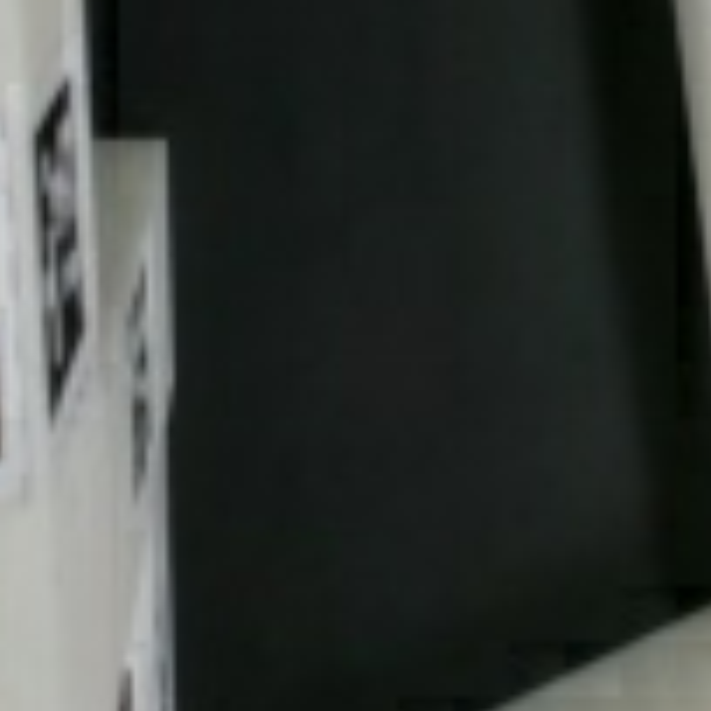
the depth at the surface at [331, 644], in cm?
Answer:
I'd estimate 24.5 centimetres.
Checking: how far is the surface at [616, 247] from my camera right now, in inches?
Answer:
I'd say 9.0 inches.
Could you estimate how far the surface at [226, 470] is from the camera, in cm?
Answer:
It's 23.6 centimetres away.
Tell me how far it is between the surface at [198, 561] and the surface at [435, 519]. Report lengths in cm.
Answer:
My estimate is 5.2 centimetres.
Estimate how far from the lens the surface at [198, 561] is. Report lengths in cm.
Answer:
It's roughly 24.0 centimetres from the lens.
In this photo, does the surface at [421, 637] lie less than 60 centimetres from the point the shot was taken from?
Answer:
yes
